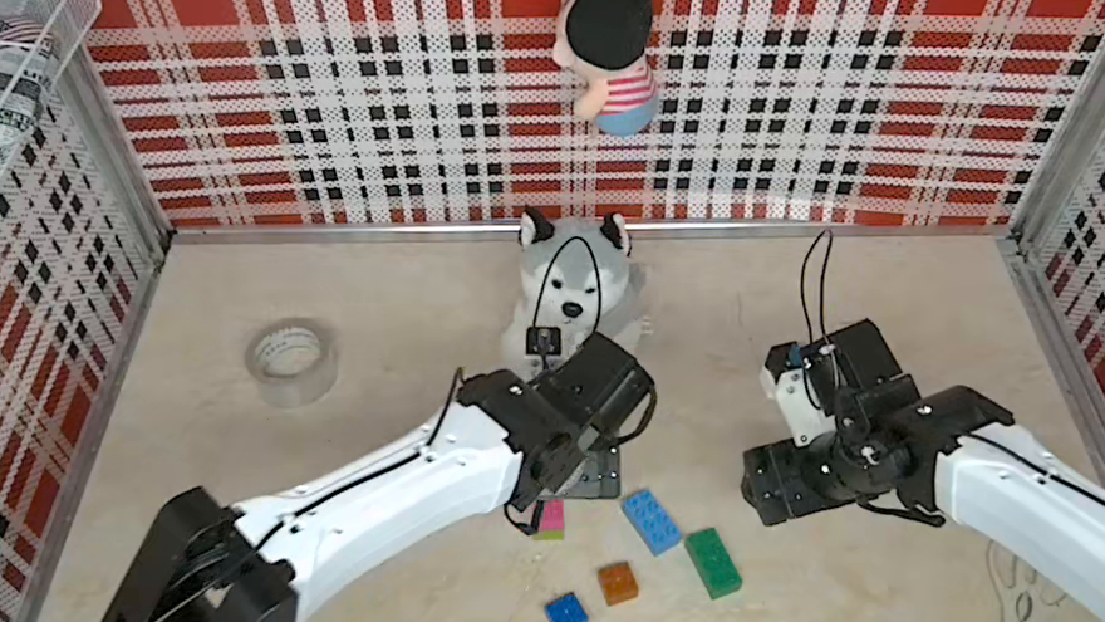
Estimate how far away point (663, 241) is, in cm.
130.7
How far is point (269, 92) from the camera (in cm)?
111.9
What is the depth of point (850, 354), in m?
0.69
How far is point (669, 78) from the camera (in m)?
1.12
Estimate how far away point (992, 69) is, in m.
1.10
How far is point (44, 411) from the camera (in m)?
1.02
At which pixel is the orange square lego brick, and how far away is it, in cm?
(617, 583), 91.1 cm
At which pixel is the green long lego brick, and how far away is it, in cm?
(708, 551), 93.6 cm
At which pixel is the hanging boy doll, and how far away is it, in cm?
(604, 34), 94.9 cm
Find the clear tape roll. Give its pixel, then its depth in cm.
(295, 365), 109.3 cm
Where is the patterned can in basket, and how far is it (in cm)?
(9, 70), 79.0 cm
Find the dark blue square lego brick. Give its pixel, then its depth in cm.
(568, 616), 89.1 cm
